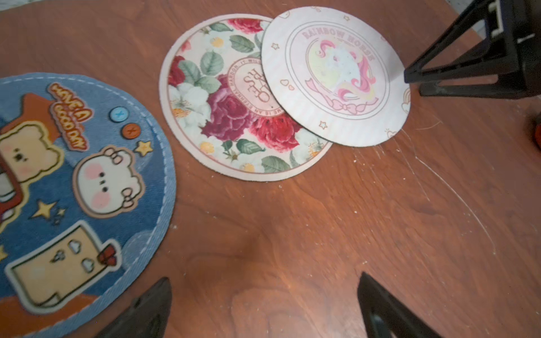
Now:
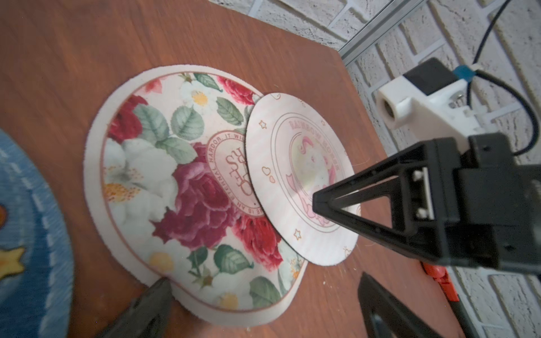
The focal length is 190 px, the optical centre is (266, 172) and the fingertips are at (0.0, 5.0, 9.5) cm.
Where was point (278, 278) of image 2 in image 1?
[290, 156]
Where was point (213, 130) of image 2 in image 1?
[230, 62]
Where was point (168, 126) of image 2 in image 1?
[199, 70]
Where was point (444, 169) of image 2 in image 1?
out of view
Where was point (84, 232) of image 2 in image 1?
[169, 133]
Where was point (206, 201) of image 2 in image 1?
[229, 114]
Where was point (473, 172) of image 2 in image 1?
out of view
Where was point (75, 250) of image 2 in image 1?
[169, 141]
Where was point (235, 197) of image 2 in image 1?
[253, 106]
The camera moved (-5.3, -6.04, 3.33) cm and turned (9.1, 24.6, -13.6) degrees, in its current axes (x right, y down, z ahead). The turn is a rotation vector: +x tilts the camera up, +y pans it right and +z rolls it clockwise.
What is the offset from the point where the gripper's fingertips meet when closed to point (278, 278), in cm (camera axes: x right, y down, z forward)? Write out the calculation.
Same point in image 1: (290, 156)
Lens distortion: small, but non-square pixels can throw off triangulation
Depth by eye ~ 14.0 cm
Right of the camera ~ 0.9 cm
Down from the camera ~ 7.3 cm
From the fingertips = (right, down, depth) - fingertips = (0.9, 7.3, 14.0) - (0.0, 5.0, 9.5) = (0.9, 2.3, 4.5) cm
Between the fingers? no
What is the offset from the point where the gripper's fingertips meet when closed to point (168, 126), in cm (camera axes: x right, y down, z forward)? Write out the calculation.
Same point in image 1: (199, 70)
Lens distortion: small
Without the rotation = (199, 70) rotated by (-9.1, -24.6, 13.6) degrees = (127, 61)
Disparity in y = 61 - 126 = -65 px
Pixels from centre = 61 - 172 = -111 px
Depth = (focal length * move down - pixels from centre * move ahead) / disparity = (190 * (-6.04) - (-111) * 3.33) / (-65) = (-1147.6 - (-369.63)) / (-65) = -777.97 / (-65) = 12.0 cm
Right of the camera = (x - centre x) * depth / focal length = (168 - 266) * 12.0 / 190 = -6.2 cm
Down from the camera = (y - centre y) * depth / focal length = (126 - 172) * 12.0 / 190 = -2.9 cm
From the fingertips = (right, down, depth) - fingertips = (-6.2, -2.9, 12.0) - (0.0, 5.0, 9.5) = (-6.2, -7.9, 2.5) cm
Between the fingers? no
